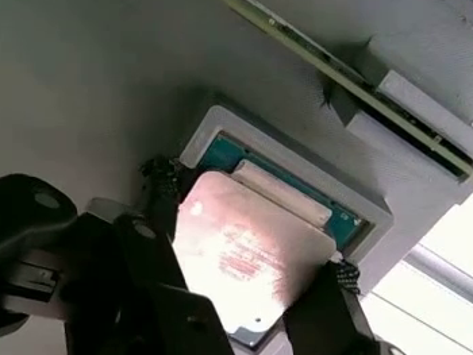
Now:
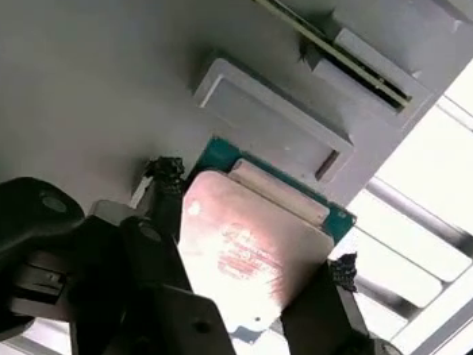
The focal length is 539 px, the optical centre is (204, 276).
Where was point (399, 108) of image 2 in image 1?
[462, 177]
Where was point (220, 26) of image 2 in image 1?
[218, 60]
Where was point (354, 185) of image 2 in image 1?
[389, 257]
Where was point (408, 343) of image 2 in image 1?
out of view
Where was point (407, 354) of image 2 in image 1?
out of view
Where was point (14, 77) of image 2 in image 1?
out of view
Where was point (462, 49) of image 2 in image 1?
out of view
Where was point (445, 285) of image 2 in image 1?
out of view
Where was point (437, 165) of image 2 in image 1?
out of view
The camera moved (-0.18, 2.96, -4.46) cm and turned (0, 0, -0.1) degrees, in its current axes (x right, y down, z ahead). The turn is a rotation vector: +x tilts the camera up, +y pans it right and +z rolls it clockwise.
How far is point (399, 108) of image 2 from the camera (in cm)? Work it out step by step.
In image 1: (462, 177)
Lens distortion: small
Corrected for the turn = (462, 177) rotated by (0, 0, 0.1) degrees = (462, 177)
Disparity in y = 177 − 108 = 69 px
Pixels from centre = 177 − 276 = -99 px
Depth = (focal length × move down − pixels from centre × move ahead) / disparity = (539 × 2.96 − (-99) × (-4.46)) / 69 = (1595.44 − 441.54) / 69 = 1153.9 / 69 = 16.7 cm
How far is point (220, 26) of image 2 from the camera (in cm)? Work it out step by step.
In image 1: (218, 60)
Lens distortion: small
Corrected for the turn = (218, 60) rotated by (0, 0, 0.1) degrees = (218, 60)
Disparity in y = 60 − 26 = 34 px
Pixels from centre = 60 − 276 = -216 px
Depth = (focal length × move down − pixels from centre × move ahead) / disparity = (539 × 2.96 − (-216) × (-4.46)) / 34 = (1595.44 − 963.36) / 34 = 632.08 / 34 = 18.6 cm
